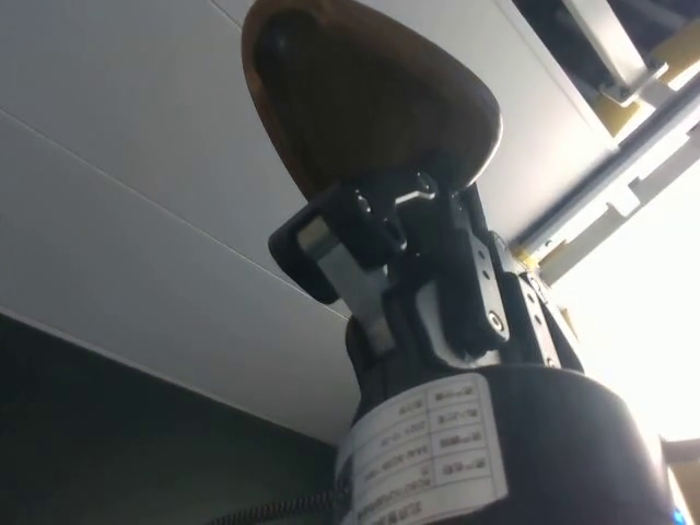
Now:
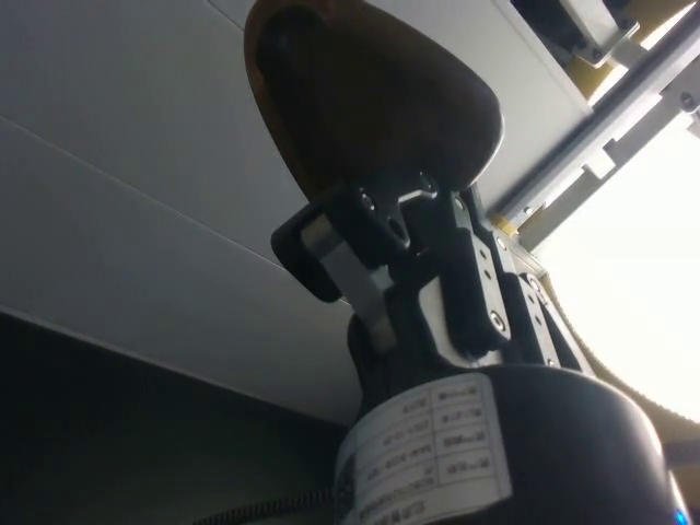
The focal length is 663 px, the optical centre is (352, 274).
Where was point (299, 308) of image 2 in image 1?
[315, 332]
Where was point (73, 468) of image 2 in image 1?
[82, 480]
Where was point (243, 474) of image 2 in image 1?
[251, 497]
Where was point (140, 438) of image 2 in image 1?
[150, 453]
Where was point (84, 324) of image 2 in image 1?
[103, 336]
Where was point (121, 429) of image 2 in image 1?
[132, 443]
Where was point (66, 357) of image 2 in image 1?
[82, 368]
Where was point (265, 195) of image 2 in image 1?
[287, 217]
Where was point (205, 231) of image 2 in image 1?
[226, 250]
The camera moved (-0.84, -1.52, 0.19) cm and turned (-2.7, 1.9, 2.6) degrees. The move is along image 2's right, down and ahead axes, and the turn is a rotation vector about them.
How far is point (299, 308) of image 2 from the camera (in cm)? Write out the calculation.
In image 1: (315, 332)
Lens distortion: small
Without the rotation = (315, 332) rotated by (2.7, -1.9, -2.6) degrees = (295, 303)
Disparity in y = 303 − 308 = -5 px, too small to triangulate
Estimated depth ≈ 171.4 cm
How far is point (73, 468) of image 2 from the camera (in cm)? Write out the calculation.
In image 1: (82, 480)
Lens distortion: small
Without the rotation = (82, 480) rotated by (2.7, -1.9, -2.6) degrees = (69, 461)
Disparity in y = 461 − 468 = -7 px, too small to triangulate
Estimated depth ≈ 137.5 cm
